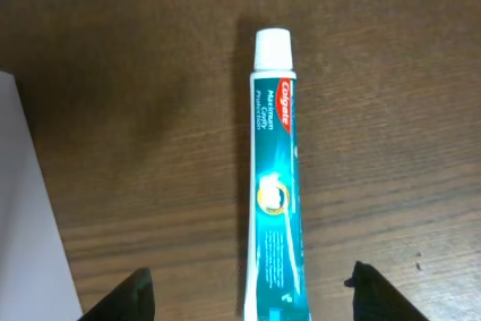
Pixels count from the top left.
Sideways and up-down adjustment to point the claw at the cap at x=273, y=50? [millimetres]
Right by 15 millimeters; up by 44 millimeters
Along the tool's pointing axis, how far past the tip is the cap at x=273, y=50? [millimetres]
~100 millimeters
